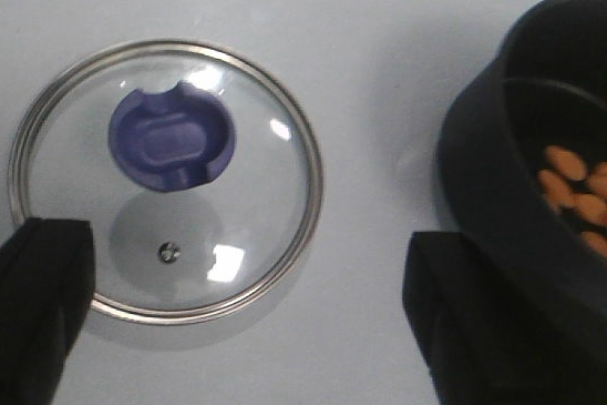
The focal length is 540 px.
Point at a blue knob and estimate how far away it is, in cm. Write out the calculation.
Position in the image: (171, 139)
Opposite edges: (110, 148), (234, 126)
Apparent span = √((234 − 110)² + (148 − 126)²) = 126 px
Actual span ≈ 6.0 cm
Depth = focal length × actual span ÷ apparent span = 540 × 6.0 ÷ 126 = 25.7 cm
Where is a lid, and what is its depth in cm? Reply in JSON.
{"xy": [163, 182], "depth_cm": 25.2}
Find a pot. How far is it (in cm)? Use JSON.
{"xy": [518, 171], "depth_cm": 24.5}
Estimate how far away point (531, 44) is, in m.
0.315
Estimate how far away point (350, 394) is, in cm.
27.9
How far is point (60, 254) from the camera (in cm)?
9.3
